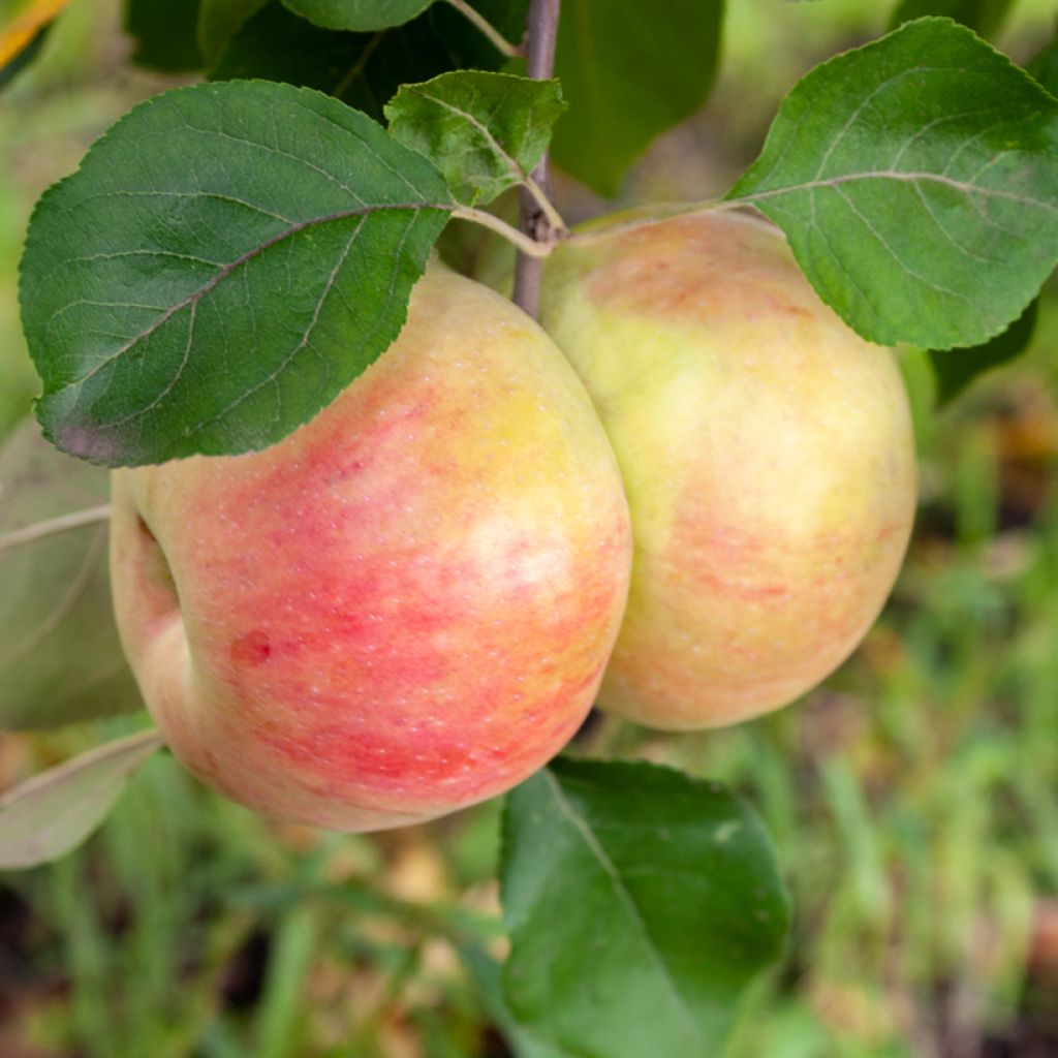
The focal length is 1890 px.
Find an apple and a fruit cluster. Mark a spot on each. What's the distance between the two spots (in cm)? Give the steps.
Apple: pixel (386, 579), depth ≈ 25.9 cm
Fruit cluster: pixel (524, 531), depth ≈ 26.2 cm
Gap in the image plane ≈ 2.0 cm
Depth gap = 26.2 − 25.9 = 0.3 cm
Total distance = √(gap in the image plane² + depth gap²) = √(2.0² + 0.3²) = 2.0 cm
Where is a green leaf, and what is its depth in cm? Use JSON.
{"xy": [221, 269], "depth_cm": 24.6}
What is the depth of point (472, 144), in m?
0.266
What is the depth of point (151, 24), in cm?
35.8
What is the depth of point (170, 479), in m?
0.276
